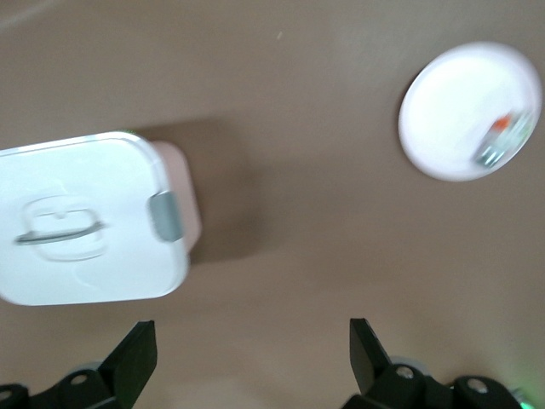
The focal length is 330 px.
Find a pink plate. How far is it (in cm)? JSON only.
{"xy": [470, 112], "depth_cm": 48.3}
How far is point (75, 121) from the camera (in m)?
0.577
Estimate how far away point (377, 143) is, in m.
0.517
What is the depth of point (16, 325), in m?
0.736
